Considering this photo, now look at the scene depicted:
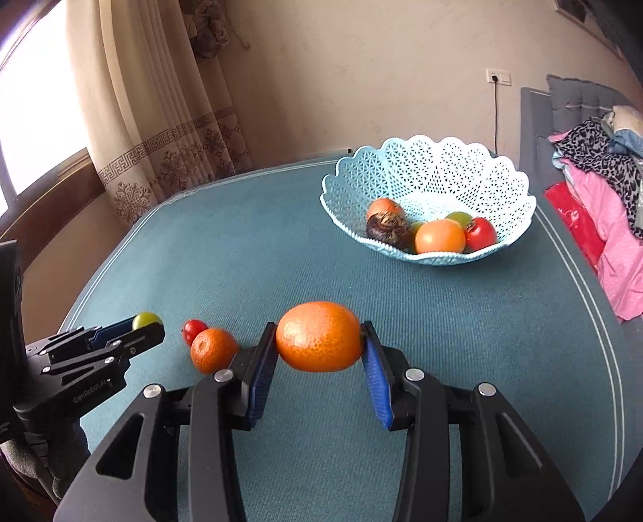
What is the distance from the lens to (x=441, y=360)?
14.6 centimetres

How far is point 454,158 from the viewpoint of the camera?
10.29 inches

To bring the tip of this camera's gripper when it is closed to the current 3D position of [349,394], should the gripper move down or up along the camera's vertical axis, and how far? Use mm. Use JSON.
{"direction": "down", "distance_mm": 50}

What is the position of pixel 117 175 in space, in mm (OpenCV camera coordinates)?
(-581, -255, 496)

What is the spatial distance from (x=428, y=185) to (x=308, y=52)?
48.38 inches

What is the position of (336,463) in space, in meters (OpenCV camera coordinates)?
(0.010, 0.121, 0.113)

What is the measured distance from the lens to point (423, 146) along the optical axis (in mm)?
279

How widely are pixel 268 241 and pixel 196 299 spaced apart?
4.37 inches

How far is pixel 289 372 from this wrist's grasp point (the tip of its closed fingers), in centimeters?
6.2

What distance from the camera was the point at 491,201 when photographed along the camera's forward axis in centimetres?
21.9

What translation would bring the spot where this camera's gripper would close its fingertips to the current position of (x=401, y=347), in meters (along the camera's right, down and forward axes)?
(0.058, 0.023, 0.034)

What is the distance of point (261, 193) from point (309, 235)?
0.183m

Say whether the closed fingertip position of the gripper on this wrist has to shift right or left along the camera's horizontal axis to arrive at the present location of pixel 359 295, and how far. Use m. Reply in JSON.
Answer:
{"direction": "right", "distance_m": 0.033}

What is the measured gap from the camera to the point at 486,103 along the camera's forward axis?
95.2 centimetres

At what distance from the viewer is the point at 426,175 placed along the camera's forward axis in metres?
0.286

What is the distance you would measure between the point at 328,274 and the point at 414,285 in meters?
0.080

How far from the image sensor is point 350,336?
0.326 feet

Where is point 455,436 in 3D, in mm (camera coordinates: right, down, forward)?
(84, 106, 106)

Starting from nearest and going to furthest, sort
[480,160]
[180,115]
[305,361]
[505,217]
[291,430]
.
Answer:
[305,361] → [291,430] → [505,217] → [480,160] → [180,115]

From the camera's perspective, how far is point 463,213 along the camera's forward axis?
0.198 metres

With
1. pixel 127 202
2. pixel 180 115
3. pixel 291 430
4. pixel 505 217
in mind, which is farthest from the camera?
pixel 180 115

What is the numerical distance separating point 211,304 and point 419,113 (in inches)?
55.31

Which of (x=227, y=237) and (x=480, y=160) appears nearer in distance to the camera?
(x=480, y=160)

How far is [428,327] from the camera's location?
168 millimetres

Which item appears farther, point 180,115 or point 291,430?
point 180,115

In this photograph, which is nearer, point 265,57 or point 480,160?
point 480,160

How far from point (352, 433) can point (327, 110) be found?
1.413 meters
